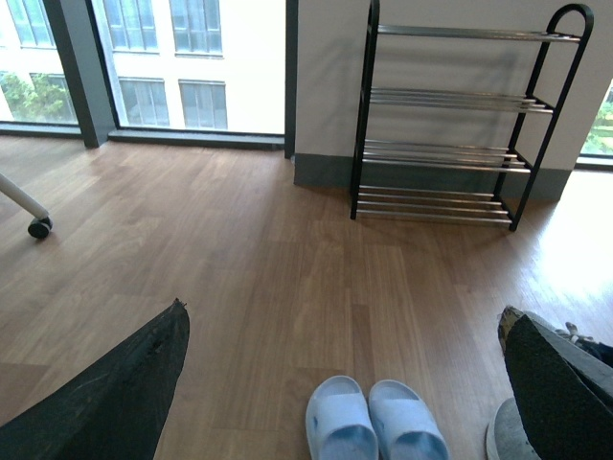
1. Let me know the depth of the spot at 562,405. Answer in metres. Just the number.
0.077
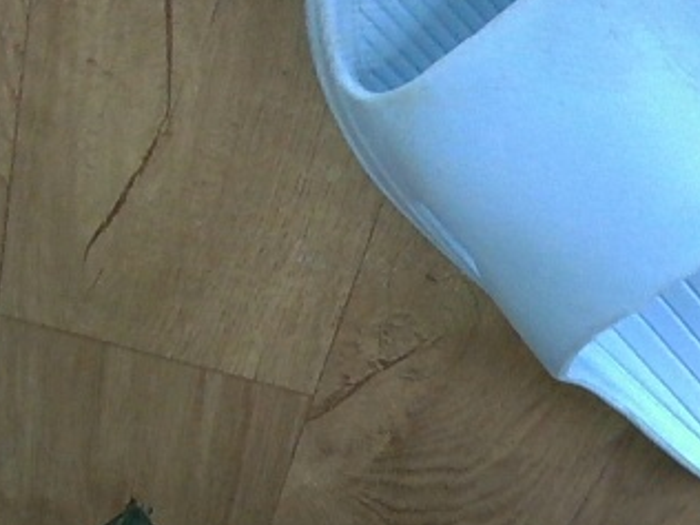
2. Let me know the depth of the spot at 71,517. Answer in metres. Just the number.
0.341
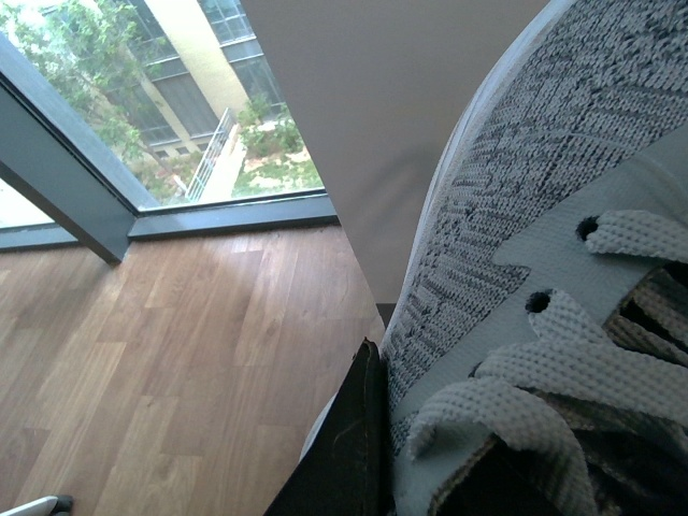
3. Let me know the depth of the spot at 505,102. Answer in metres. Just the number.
0.094
